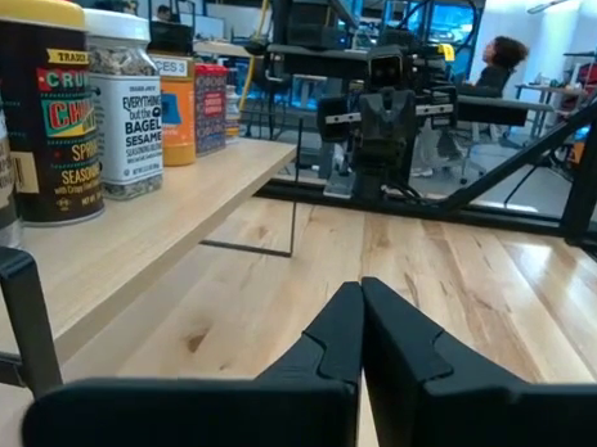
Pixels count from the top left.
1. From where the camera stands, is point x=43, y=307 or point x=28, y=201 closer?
point x=43, y=307
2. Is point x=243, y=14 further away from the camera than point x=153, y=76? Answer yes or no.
yes
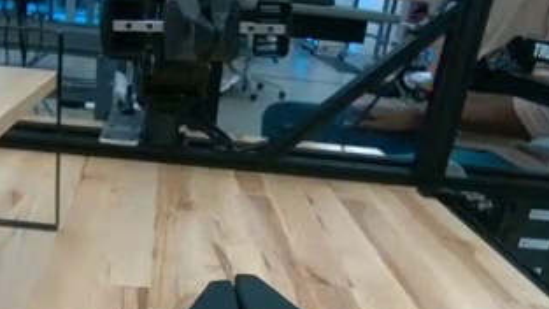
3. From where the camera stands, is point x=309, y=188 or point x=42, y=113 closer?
point x=309, y=188
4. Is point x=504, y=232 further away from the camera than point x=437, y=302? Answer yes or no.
yes
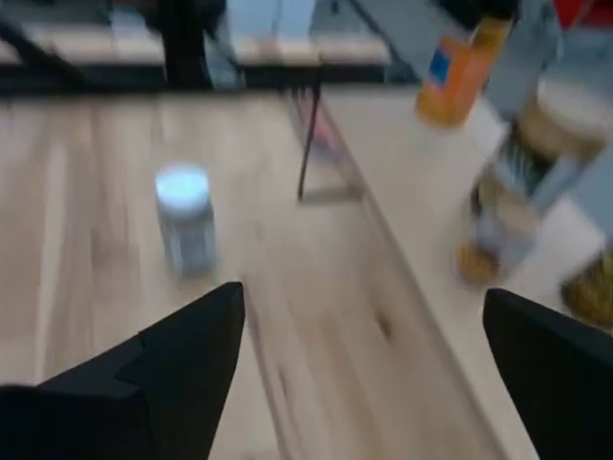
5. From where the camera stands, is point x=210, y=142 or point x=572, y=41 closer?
point x=210, y=142
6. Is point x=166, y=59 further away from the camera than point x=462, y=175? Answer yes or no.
yes
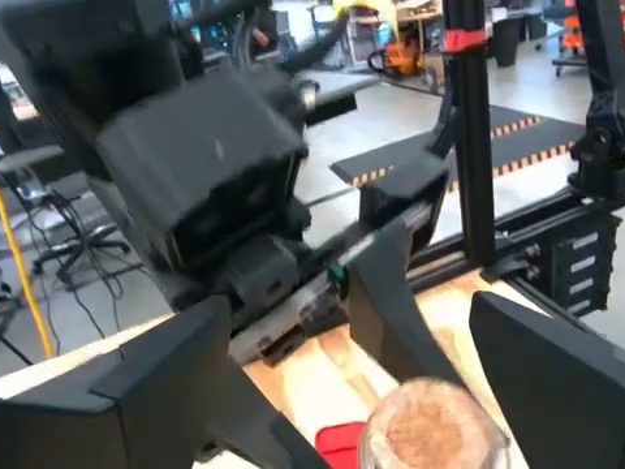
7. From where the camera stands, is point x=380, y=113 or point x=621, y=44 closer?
point x=621, y=44
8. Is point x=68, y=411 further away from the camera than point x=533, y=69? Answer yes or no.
no
